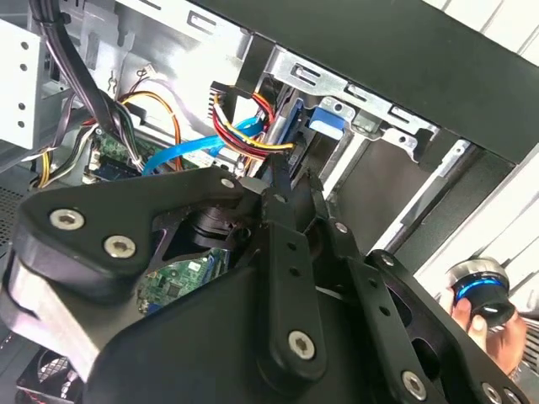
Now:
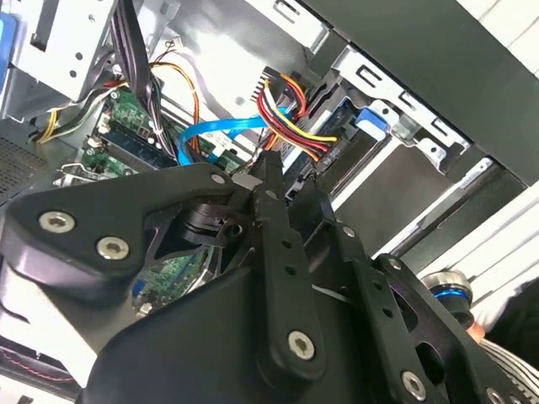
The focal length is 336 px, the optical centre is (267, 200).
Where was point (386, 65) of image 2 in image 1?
[318, 59]
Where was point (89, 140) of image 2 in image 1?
[83, 179]
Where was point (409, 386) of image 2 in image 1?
on the gripper
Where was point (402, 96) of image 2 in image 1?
[347, 89]
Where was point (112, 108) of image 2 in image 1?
[99, 144]
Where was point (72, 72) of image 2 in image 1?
[20, 123]
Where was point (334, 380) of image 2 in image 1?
on the gripper
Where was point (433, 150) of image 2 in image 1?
[401, 140]
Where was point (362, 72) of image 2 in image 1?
[298, 71]
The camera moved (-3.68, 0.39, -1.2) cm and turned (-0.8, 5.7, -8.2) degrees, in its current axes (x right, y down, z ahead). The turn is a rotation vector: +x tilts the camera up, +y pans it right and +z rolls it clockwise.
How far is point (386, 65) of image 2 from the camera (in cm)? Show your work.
In image 1: (318, 59)
Lens distortion: small
Without the rotation = (318, 59) rotated by (0.8, -5.7, 8.2) degrees = (304, 62)
Shift in x = 304 - 386 = -82 px
Pixels from centre = 304 - 267 = 37 px
Depth = (focal length · move right - pixels from centre · move ahead) / shift = (336 · (-3.68) - 37 · (-1.2)) / (-82) = (-1236.48 - (-44.4)) / (-82) = -1192.08 / (-82) = 14.5 cm
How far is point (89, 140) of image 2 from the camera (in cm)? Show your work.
In image 1: (83, 179)
Lens distortion: small
Without the rotation = (83, 179) rotated by (0.8, -5.7, 8.2) degrees = (42, 143)
Shift in x = 42 - 89 = -47 px
Pixels from centre = 42 - 267 = -225 px
Depth = (focal length · move right - pixels from centre · move ahead) / shift = (336 · (-3.68) - (-225) · (-1.2)) / (-47) = (-1236.48 - 270) / (-47) = -1506.48 / (-47) = 32.1 cm
